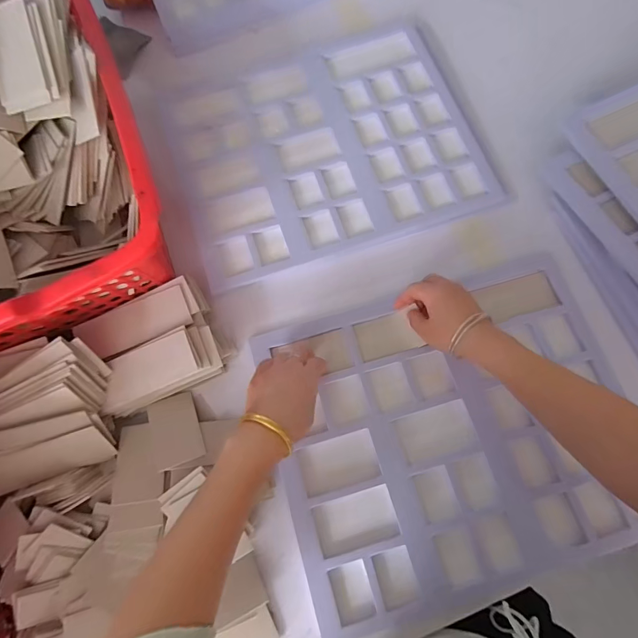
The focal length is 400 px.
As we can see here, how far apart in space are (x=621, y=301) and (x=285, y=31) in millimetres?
660

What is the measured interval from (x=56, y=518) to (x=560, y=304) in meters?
0.640

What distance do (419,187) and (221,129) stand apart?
1.041ft

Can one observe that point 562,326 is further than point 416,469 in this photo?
Yes

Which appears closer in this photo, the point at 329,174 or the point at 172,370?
the point at 172,370

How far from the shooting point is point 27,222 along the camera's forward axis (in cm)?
48.6

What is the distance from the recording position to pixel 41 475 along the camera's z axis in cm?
45.5

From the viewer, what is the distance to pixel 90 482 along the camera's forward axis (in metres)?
0.444

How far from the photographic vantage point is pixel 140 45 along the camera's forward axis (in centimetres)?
67.3

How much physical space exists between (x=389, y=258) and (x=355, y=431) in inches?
9.14

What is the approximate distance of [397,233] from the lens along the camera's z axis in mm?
553

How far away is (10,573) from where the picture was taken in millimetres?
405

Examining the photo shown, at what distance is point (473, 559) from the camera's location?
17.47 inches

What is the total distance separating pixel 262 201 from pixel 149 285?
195 mm

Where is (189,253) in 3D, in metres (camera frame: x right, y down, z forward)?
(-0.180, -0.091, 0.557)

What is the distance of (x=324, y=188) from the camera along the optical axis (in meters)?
0.577

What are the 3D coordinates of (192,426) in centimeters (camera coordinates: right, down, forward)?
(-15.1, 12.8, 48.2)

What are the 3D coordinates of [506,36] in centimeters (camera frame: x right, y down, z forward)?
(30.1, -45.4, 64.4)

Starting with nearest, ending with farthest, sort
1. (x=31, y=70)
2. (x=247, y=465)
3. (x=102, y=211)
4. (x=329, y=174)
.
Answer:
(x=247, y=465) → (x=31, y=70) → (x=102, y=211) → (x=329, y=174)

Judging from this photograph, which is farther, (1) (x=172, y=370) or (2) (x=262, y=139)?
(2) (x=262, y=139)

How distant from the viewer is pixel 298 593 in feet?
1.446

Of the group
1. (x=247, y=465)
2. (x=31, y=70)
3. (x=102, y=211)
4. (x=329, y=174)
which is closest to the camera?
(x=247, y=465)

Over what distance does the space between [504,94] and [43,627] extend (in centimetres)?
89.2
